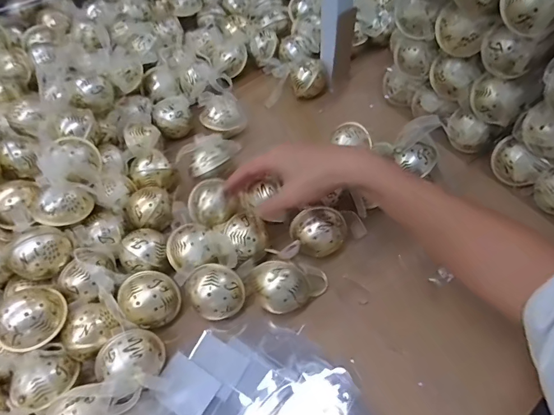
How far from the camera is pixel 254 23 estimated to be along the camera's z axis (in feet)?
2.124

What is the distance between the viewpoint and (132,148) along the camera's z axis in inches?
20.51

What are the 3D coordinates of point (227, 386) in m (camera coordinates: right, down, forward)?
(-0.047, 0.170, 0.383)

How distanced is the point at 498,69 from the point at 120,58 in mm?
463

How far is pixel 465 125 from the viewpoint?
49.3 cm

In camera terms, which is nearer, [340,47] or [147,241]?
[147,241]

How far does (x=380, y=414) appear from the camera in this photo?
38.1 centimetres

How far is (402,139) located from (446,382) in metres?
0.259

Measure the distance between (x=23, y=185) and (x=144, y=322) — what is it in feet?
0.689

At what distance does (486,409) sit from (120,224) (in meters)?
0.410

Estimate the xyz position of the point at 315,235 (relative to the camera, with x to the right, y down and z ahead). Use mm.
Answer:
(40, 29, 424)

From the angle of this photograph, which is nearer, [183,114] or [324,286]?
[324,286]

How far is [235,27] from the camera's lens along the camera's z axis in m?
0.652

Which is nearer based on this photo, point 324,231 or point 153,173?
point 324,231

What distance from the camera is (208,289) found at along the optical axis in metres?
0.392

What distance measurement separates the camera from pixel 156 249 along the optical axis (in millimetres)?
433

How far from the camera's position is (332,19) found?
52.1 cm

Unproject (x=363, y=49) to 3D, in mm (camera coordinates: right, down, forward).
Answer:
(140, -257, 654)

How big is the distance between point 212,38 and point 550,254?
0.528 meters

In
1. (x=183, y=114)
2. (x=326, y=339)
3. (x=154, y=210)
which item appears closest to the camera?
(x=326, y=339)

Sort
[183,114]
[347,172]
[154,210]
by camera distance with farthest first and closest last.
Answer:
[183,114], [154,210], [347,172]

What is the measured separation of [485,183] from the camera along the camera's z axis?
0.505m

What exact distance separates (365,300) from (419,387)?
0.094m
